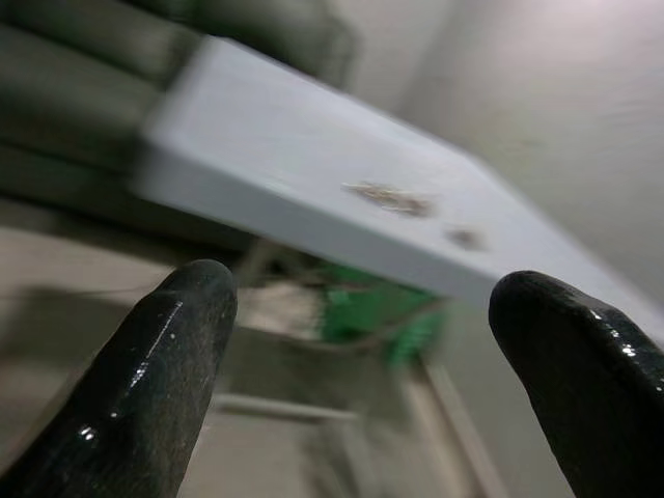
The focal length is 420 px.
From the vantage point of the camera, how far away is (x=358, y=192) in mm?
445

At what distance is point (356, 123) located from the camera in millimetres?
751

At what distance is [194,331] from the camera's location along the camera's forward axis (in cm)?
7.6

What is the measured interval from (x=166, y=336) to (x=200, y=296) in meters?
0.015

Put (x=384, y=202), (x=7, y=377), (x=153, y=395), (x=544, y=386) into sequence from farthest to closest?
(x=7, y=377), (x=384, y=202), (x=544, y=386), (x=153, y=395)

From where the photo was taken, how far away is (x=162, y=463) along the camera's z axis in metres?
0.067

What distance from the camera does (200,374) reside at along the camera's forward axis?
0.081m

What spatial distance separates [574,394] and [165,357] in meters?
0.068

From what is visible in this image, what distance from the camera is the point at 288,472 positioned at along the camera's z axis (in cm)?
91.9

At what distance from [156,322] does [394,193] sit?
0.447 meters

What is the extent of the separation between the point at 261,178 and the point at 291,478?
0.789 m

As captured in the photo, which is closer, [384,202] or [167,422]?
[167,422]

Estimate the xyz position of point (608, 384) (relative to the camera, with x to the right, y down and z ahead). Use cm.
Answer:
(4.1, 2.0, 6.5)

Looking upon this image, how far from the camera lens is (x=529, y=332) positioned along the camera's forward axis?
3.44 inches

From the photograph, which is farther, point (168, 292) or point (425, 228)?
point (425, 228)

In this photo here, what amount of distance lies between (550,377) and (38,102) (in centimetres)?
120.0

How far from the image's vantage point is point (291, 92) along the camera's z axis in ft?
2.375

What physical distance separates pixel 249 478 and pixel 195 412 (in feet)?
3.021

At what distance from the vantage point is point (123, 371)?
0.060 meters

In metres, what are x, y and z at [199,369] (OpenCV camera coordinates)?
(-0.027, 0.022, 0.081)

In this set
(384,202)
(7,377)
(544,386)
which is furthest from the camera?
(7,377)

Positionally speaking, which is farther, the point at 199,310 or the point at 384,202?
the point at 384,202

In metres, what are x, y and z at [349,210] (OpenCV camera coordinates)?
(0.008, -0.038, 0.380)
